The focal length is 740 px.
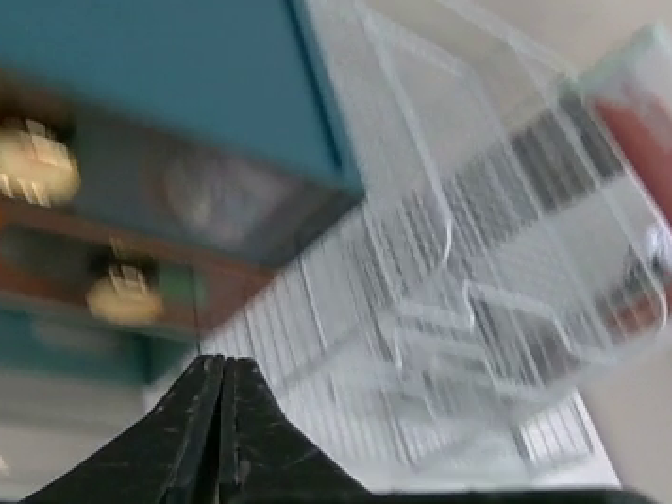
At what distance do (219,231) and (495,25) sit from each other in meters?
0.401

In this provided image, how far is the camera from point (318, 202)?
38.4 centimetres

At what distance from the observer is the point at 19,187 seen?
0.307 m

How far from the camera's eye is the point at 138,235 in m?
0.366

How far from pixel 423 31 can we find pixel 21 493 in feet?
1.571

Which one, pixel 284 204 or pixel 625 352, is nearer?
pixel 284 204

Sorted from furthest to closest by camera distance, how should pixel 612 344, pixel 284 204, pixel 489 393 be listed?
1. pixel 489 393
2. pixel 612 344
3. pixel 284 204

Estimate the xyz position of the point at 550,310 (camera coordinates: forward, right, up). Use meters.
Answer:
(0.630, 0.174, -0.049)

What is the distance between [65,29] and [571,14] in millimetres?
526

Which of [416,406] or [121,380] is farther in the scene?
[416,406]

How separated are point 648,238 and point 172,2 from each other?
0.417 metres

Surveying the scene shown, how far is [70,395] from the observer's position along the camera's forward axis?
46.3 cm

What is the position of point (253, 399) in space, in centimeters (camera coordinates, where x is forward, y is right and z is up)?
(11.3, -1.3, -2.3)

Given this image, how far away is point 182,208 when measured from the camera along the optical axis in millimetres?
362

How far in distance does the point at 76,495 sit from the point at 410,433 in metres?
0.618

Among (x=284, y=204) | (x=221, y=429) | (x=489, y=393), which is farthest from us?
(x=489, y=393)

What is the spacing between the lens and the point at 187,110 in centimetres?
32.8

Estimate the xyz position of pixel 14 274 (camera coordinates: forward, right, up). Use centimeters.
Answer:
(36.5, -16.6, -1.1)

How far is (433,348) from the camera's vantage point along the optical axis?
2.245 ft

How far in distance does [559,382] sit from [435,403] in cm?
11.5

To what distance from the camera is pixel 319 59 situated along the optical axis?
44.1 cm

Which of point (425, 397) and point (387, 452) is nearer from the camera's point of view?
point (387, 452)

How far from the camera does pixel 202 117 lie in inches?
13.10
